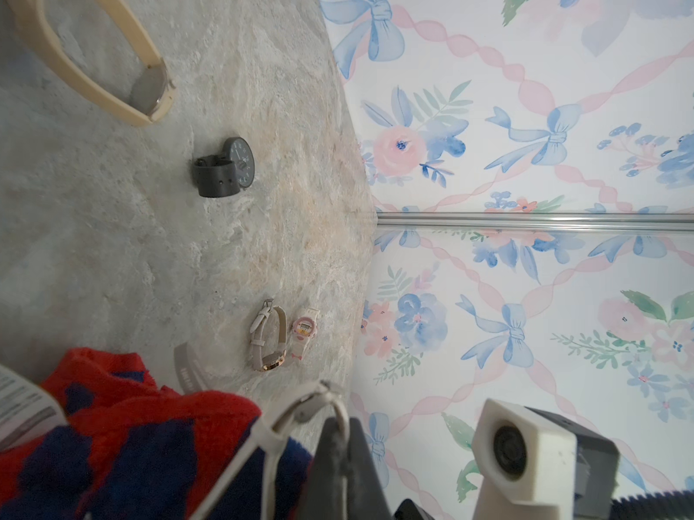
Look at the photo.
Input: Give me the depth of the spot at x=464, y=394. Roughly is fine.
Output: 66 cm
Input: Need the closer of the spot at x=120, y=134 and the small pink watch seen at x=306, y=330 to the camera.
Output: the spot at x=120, y=134
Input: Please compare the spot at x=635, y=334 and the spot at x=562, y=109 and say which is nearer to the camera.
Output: the spot at x=562, y=109
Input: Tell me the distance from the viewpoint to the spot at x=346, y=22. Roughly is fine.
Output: 45 cm
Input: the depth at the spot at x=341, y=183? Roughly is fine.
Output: 53 cm
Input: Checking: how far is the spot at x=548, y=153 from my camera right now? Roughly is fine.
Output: 59 cm
